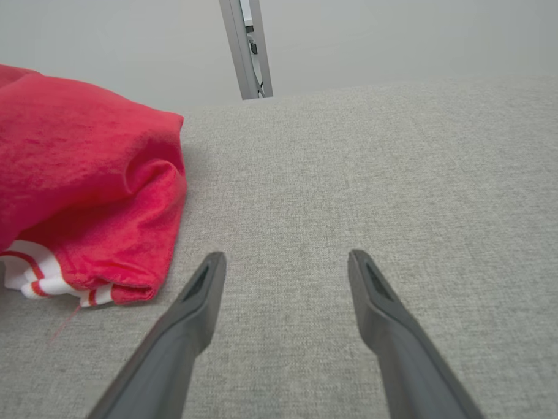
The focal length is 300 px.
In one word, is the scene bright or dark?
Bright
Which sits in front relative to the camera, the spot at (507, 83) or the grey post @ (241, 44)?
the spot at (507, 83)
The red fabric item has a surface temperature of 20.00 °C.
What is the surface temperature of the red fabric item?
The red fabric item has a surface temperature of 20.00 °C.
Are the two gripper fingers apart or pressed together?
The two gripper fingers are apart.
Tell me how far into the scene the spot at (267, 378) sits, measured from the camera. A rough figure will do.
5 inches
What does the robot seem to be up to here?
Handling or folding a cloth item
